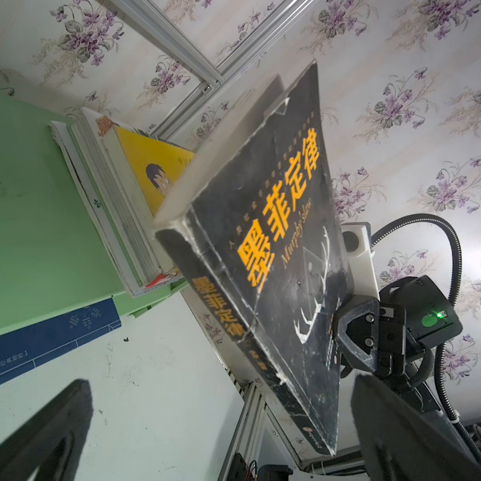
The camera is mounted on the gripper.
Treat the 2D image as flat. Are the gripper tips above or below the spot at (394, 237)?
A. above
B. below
B.
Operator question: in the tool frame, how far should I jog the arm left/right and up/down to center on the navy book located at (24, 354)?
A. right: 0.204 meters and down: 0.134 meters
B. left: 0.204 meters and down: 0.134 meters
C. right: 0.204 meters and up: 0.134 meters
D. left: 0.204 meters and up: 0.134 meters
B.
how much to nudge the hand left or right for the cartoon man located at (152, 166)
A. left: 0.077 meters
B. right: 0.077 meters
A.
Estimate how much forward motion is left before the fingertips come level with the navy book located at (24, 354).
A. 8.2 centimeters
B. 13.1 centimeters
B.
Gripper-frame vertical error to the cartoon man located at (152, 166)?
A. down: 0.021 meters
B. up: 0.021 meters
B.
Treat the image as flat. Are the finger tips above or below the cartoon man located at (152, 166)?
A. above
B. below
B.
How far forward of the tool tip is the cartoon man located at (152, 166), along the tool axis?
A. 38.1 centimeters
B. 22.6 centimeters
B.
